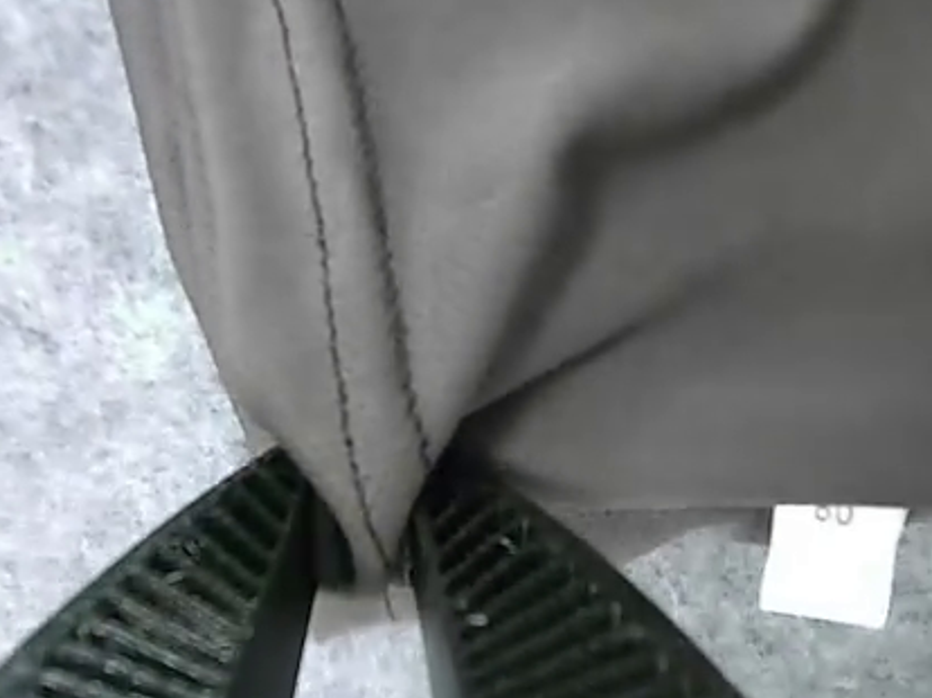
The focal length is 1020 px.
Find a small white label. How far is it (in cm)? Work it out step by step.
Pixel: (836, 561)
Opposite edges: (768, 549), (895, 571)
Size in pixels = √((895 − 768)² + (571 − 549)²) = 129 px
Real size ≈ 1.9 cm
Distance = focal length × real size ÷ size in pixels = 1020 × 1.9 ÷ 129 = 15.0 cm
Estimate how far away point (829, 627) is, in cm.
15.4
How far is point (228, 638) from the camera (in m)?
0.089
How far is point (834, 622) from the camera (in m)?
0.153
